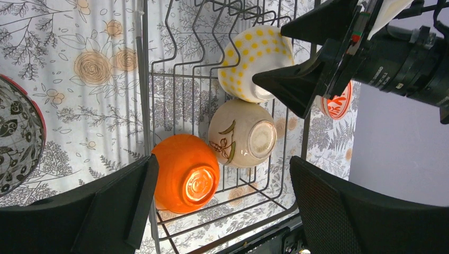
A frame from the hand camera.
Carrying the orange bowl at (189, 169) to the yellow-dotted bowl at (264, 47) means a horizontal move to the right in the frame.
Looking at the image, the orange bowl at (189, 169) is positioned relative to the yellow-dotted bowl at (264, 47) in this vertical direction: down.
